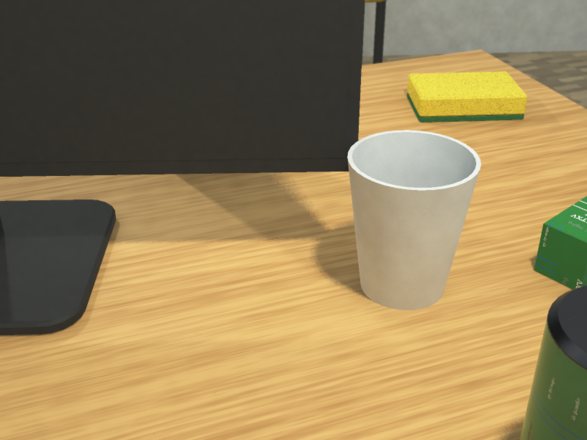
Question: Given the sponge at (466, 97) and the cup at (408, 218), return the one closer to the camera. Tell me briefly.
Answer: Looks like the cup.

Question: By how much does the camera's distance to the spot at pixel (213, 182) exceed its distance to the spot at pixel (456, 195)? Answer in a sentence.
Answer: Depth difference is 0.216 m.

Question: The spot at pixel (113, 433) and the spot at pixel (329, 109): which one is nearer to the camera? Tell me briefly.
Answer: The spot at pixel (113, 433), by the look of it.

